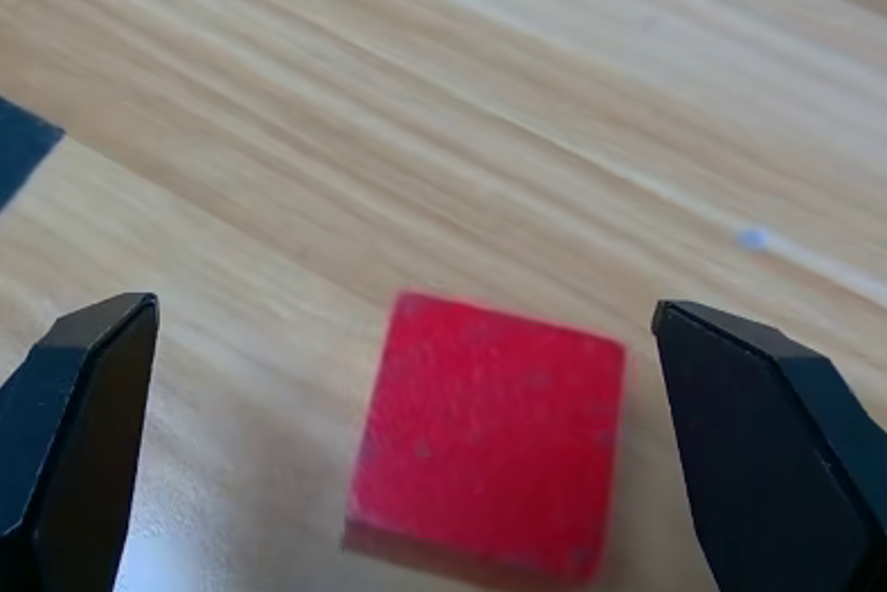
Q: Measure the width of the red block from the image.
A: Somewhere near 4.5 centimeters.
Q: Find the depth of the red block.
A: The depth is 16.2 centimeters.
